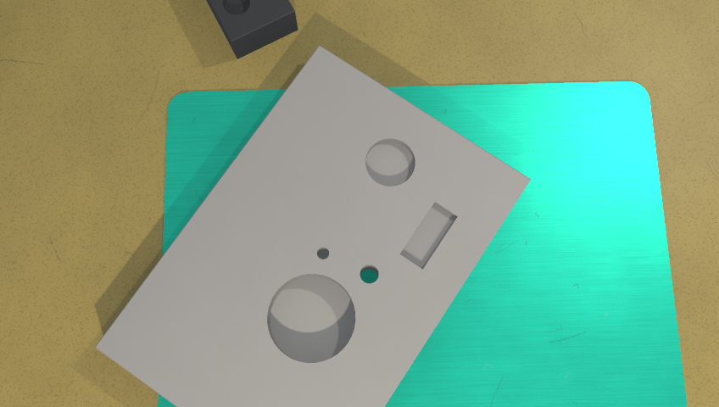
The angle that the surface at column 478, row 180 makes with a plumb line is 90°.
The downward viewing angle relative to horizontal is 77°.
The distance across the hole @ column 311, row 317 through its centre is 2 inches.
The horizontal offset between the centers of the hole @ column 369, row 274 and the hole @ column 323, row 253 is 1 inch.
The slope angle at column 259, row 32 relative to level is 89°.
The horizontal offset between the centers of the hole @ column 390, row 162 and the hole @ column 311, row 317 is 4 inches.
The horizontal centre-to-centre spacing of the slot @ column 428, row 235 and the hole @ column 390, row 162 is 2 inches.
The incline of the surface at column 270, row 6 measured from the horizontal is 0°.
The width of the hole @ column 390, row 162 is 1 inch.
